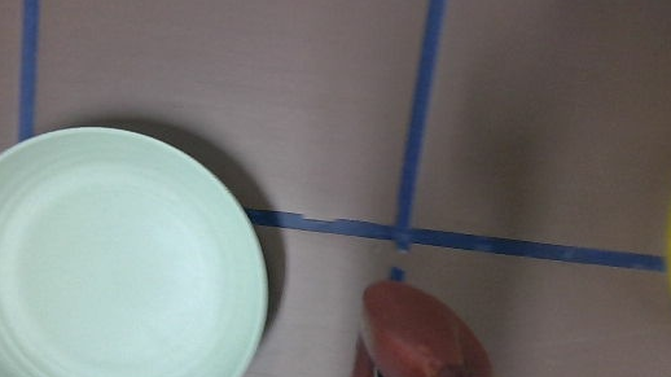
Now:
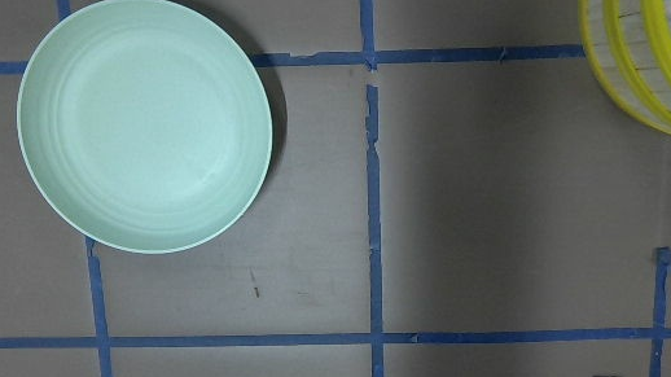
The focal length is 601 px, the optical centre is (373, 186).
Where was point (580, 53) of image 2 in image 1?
[660, 268]
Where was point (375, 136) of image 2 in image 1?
hidden
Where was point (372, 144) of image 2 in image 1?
hidden
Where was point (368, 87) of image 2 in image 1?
[394, 269]
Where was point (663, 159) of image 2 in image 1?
out of view
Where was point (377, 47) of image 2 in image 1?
[413, 223]
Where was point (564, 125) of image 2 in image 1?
[625, 348]
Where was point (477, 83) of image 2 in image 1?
[528, 284]
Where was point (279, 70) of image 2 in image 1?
[285, 233]
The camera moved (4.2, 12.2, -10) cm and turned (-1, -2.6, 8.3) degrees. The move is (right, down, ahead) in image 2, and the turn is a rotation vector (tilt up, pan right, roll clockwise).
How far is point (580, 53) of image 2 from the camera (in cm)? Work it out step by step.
Match in image 1: (660, 268)
Lens distortion: small
Corrected for the turn = (660, 268) rotated by (1, 2.6, -8.3) degrees = (702, 214)
Parallax in y = 214 - 53 = 161 px
Pixels from centre = 214 - 186 = 28 px
Depth = (focal length * move down - pixels from centre * move ahead) / parallax = (601 * 12.2 - 28 * (-10)) / 161 = (7332.2 - (-280)) / 161 = 7612.2 / 161 = 47.3 cm
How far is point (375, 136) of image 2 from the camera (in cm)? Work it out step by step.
Match in image 1: hidden, so can't triangulate
Depth by eye ≈ 49.2 cm
